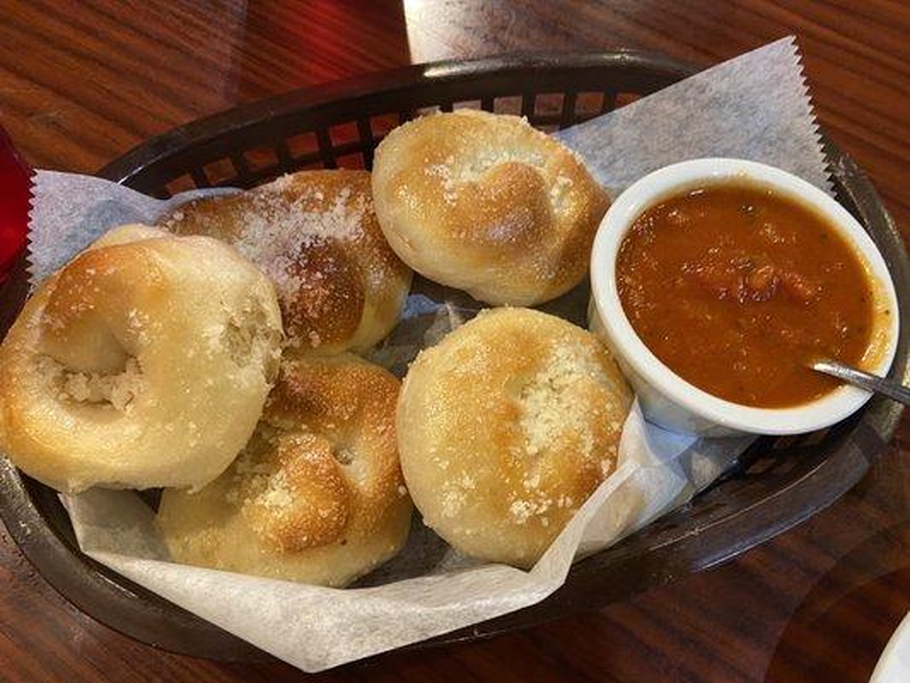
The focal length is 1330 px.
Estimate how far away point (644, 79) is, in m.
0.410
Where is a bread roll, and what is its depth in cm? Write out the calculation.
Pixel: (507, 432)
Edge pixels: (460, 548), (555, 320)
Apparent span = √((555 − 460)² + (548 − 320)²) = 247 px
Actual span ≈ 6.3 cm
Depth = focal length × actual span ÷ apparent span = 1330 × 6.3 ÷ 247 = 33.9 cm
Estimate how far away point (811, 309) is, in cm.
35.5
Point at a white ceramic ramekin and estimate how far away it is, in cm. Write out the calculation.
Pixel: (661, 378)
Edge pixels: (600, 227), (866, 398)
Apparent span = √((866 − 600)² + (398 − 227)²) = 316 px
Actual span ≈ 8.4 cm
Depth = focal length × actual span ÷ apparent span = 1330 × 8.4 ÷ 316 = 35.4 cm
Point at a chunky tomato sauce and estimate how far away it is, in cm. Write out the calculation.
Pixel: (743, 294)
Edge pixels: (624, 243), (869, 342)
Apparent span = √((869 − 624)² + (342 − 243)²) = 264 px
Actual span ≈ 7.1 cm
Depth = focal length × actual span ÷ apparent span = 1330 × 7.1 ÷ 264 = 35.8 cm
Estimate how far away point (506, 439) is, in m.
0.338
